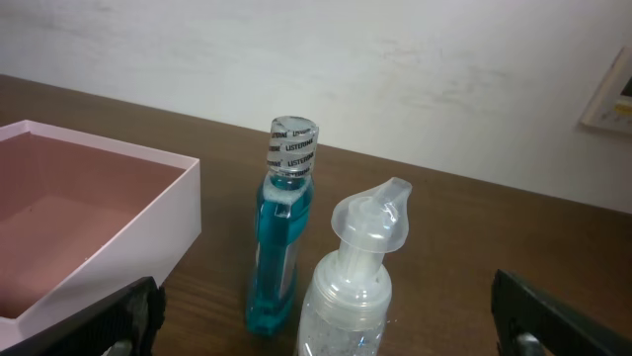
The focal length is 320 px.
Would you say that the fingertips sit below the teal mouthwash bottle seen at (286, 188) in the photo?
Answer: yes
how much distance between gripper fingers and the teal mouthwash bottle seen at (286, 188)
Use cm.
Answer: 11.9 cm
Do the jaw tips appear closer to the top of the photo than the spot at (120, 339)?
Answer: yes
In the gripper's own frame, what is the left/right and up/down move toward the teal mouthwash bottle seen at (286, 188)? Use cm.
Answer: left 1.8 cm, down 2.3 cm
